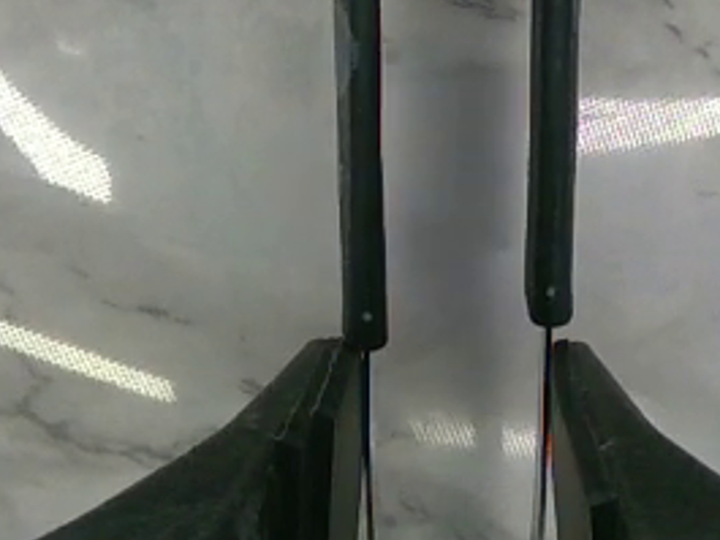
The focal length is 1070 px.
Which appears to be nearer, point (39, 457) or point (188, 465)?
point (188, 465)

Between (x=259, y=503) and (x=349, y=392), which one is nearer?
(x=259, y=503)

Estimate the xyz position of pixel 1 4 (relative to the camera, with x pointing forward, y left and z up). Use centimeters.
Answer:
(16.3, 5.3, 4.0)

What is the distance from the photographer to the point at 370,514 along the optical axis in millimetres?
185

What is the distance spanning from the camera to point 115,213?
0.565 ft

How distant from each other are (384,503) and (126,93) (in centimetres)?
8.0

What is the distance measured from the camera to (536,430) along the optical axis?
0.182 meters

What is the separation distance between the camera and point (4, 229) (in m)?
0.173

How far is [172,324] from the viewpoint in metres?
0.177

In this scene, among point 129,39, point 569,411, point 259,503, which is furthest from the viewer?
point 129,39

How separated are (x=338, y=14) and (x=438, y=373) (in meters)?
0.061

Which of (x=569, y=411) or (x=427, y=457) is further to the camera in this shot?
(x=427, y=457)

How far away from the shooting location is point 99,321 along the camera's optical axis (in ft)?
0.582

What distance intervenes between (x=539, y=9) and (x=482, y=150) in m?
0.024

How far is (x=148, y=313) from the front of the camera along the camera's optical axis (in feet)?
0.580

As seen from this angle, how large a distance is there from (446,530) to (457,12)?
0.292ft

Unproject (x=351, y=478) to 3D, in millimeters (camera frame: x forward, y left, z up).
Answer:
(138, 1, -26)

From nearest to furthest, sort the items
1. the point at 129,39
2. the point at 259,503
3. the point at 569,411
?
the point at 259,503 → the point at 569,411 → the point at 129,39

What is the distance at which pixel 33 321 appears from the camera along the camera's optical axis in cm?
17.7

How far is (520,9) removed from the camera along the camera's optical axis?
0.533ft

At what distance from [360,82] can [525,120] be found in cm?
2.7

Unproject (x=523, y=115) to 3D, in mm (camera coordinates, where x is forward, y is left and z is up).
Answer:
(167, -26, 25)

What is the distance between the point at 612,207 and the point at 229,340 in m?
0.066
